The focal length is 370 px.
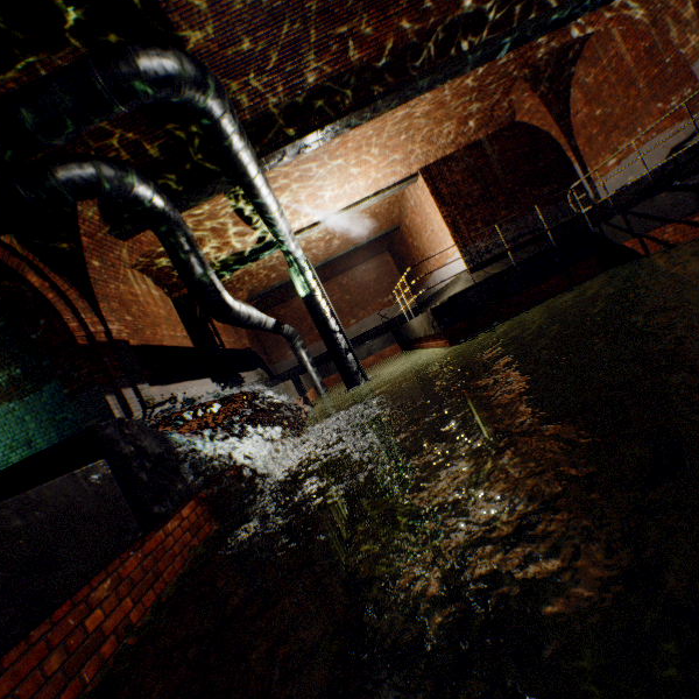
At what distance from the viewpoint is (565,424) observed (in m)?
10.1

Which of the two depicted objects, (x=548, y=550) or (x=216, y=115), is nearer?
(x=216, y=115)

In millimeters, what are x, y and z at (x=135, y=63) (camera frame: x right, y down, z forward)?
(-2611, -3493, 4666)

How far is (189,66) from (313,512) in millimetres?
7860

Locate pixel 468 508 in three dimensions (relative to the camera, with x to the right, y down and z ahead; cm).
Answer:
(306, 407, 941)

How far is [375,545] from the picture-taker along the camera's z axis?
30.0ft

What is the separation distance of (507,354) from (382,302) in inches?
507

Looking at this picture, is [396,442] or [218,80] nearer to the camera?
[218,80]

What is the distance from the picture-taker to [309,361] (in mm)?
17260

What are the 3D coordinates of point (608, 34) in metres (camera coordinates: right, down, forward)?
(6.84, -8.29, 9.85)

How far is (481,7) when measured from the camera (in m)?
7.07

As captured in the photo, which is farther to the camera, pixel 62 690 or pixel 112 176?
pixel 112 176

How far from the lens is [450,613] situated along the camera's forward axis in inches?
256

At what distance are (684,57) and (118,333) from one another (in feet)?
45.3

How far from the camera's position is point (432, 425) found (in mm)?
16789

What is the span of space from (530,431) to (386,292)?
14.0 metres

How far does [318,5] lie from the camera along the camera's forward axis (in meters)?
5.69

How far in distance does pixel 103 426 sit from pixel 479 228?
12465 mm

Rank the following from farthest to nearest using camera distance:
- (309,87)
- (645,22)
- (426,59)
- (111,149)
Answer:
(645,22), (426,59), (309,87), (111,149)

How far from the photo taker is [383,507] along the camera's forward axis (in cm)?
1133

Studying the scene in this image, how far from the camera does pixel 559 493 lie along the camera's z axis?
8313mm

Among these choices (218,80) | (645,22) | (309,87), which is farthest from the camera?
(645,22)

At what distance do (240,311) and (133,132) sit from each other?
12.0 ft
